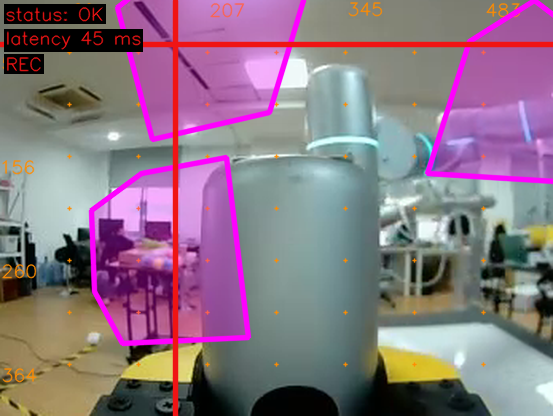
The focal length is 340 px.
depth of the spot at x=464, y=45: 8.0 feet
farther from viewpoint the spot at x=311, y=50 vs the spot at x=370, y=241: the spot at x=311, y=50
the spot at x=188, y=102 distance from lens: 13.5 feet
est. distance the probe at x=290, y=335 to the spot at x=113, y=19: 9.6 feet
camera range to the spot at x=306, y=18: 7.8 feet
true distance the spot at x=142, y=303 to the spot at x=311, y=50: 10.9 feet
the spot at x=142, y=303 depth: 12.0 feet
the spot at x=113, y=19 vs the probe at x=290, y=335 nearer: the probe at x=290, y=335
